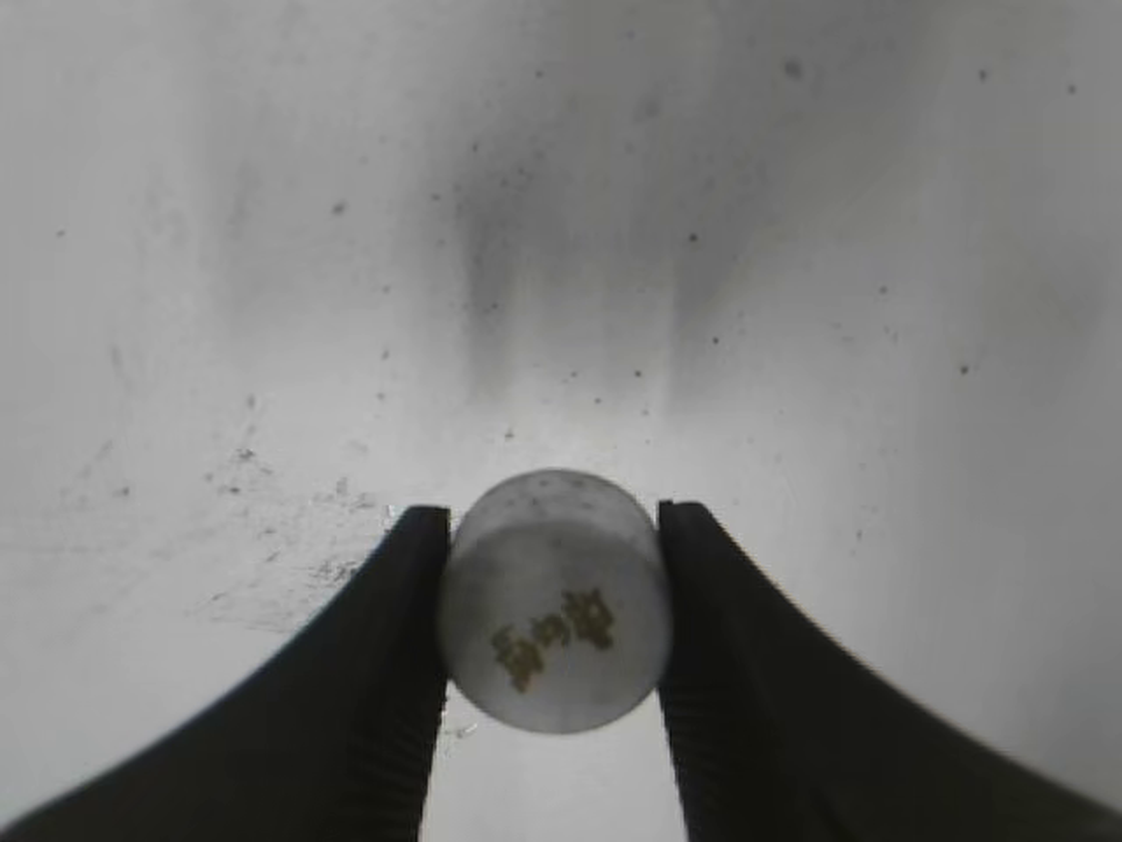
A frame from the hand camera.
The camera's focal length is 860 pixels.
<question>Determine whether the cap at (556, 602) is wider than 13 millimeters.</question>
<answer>yes</answer>
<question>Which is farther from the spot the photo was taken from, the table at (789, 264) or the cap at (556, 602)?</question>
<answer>the table</answer>
